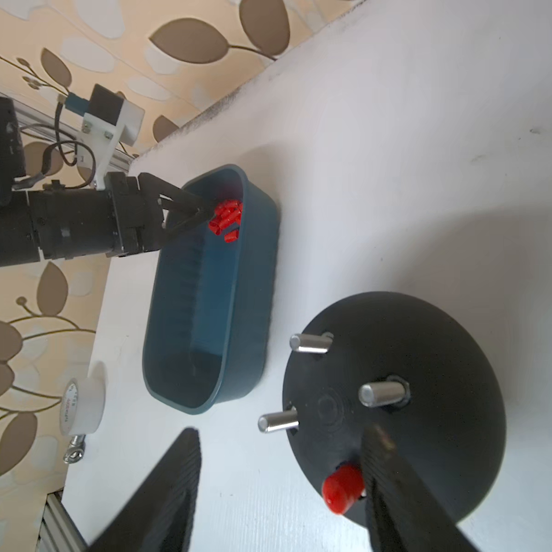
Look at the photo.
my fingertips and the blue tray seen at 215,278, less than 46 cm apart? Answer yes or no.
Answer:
yes
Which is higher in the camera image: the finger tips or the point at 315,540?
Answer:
the finger tips
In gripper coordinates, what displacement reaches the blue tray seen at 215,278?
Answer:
left 8.6 cm, down 11.0 cm, forward 30.9 cm
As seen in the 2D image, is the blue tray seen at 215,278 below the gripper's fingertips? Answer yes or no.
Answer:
no
